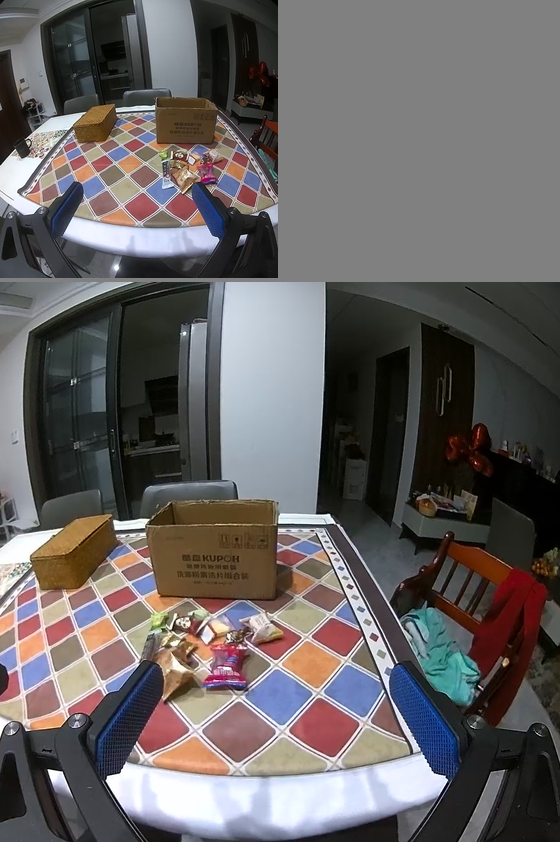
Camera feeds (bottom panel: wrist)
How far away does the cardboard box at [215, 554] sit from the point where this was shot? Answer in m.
~0.464 m
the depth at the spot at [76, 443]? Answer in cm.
~144.6 cm
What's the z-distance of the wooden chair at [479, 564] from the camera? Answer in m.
~0.610 m
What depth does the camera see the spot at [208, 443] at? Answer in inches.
~62.4 in
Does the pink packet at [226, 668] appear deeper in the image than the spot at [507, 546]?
No
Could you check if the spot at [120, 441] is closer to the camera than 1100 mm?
No
